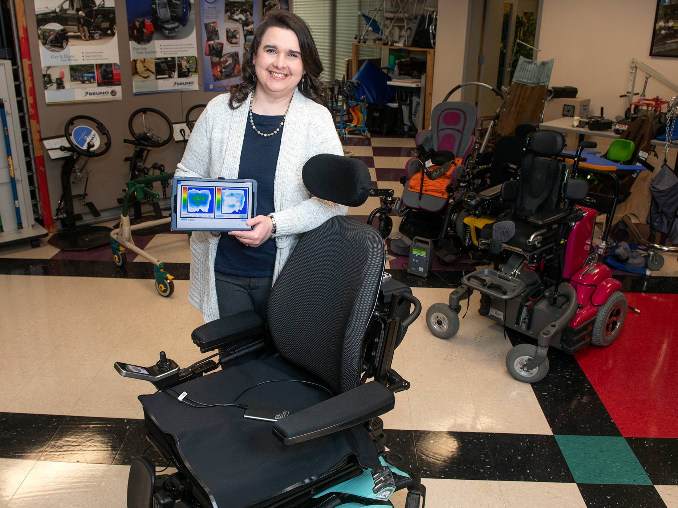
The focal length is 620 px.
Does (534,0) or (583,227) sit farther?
(534,0)

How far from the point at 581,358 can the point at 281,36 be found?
7.40 ft

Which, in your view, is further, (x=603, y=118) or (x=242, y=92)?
(x=603, y=118)

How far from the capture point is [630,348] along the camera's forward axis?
3.17 meters

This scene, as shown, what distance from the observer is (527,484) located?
2226mm

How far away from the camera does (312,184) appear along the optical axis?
1.67m

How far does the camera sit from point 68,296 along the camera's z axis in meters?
3.53

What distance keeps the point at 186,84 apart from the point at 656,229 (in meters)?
3.66

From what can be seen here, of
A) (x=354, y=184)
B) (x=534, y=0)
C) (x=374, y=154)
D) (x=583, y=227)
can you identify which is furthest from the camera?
(x=534, y=0)

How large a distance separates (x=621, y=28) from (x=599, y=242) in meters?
3.53

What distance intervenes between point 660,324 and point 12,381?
3271 millimetres

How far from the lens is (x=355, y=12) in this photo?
9178 mm

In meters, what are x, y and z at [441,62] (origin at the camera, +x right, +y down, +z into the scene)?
(1.21, -2.28, 7.41)

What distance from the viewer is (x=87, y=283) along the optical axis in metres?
3.71

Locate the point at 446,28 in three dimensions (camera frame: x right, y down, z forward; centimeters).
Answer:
(125, -263, 727)

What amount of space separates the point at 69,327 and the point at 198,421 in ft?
6.38

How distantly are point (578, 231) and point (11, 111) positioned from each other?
3.50 metres

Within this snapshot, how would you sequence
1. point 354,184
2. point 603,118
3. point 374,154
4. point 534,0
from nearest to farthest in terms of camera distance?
point 354,184
point 603,118
point 374,154
point 534,0

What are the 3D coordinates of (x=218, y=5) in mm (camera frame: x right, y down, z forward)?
(-957, -1976, 4924)

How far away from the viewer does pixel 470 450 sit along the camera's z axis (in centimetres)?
238

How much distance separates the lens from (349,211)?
5069 mm

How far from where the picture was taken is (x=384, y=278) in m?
1.63

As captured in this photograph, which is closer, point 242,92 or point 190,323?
point 242,92
